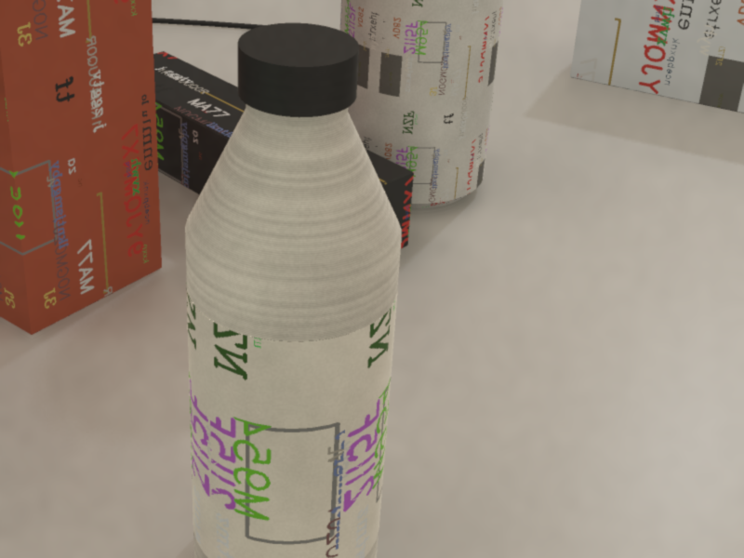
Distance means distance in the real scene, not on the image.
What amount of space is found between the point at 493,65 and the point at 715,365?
17.7 cm

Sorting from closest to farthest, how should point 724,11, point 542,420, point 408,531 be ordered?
point 408,531
point 542,420
point 724,11

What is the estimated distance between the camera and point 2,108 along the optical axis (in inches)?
17.29

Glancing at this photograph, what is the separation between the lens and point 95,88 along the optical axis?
1.535ft

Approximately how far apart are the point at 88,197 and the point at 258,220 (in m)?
0.199

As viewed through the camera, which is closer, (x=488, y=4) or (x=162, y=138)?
(x=488, y=4)

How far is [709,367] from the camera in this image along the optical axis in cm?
49.6

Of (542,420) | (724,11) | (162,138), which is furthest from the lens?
(724,11)

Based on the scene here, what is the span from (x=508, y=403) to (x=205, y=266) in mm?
187

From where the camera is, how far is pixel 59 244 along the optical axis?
1.584 ft

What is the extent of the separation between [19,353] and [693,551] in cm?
26.1

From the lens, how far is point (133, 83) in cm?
48.3

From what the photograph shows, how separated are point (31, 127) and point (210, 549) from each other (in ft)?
0.579

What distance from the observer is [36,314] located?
48.7 centimetres

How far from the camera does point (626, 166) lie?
2.139 ft

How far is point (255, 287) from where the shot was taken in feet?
1.013

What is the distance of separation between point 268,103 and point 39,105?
180 mm

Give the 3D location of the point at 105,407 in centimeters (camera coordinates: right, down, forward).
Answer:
(-9.8, 4.7, 45.3)

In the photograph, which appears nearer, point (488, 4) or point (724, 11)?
point (488, 4)

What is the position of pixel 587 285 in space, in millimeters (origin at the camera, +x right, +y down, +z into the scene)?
(95, 3, 545)

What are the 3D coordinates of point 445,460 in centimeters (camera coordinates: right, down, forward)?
(2.6, 6.5, 43.8)

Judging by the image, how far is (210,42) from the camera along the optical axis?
77.1 centimetres
